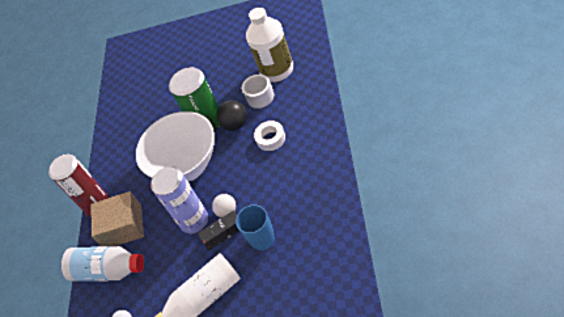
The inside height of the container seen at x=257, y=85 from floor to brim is 2.8 cm.
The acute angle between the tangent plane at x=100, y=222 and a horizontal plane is 0 deg.
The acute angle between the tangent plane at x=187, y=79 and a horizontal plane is 0 deg.
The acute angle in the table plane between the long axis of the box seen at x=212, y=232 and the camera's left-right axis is 31 deg.
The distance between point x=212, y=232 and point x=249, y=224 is 6.2 cm.
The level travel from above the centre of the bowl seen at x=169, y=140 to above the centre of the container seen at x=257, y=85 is 19.8 cm.
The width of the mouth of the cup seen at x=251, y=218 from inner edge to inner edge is 4.7 cm.
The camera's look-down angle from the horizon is 52 deg.
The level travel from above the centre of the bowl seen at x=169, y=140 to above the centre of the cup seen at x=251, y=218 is 21.4 cm.
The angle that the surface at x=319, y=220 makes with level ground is 0 deg.
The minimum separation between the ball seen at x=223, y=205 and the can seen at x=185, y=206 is 1.4 cm.
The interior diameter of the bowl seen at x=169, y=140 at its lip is 14.1 cm.
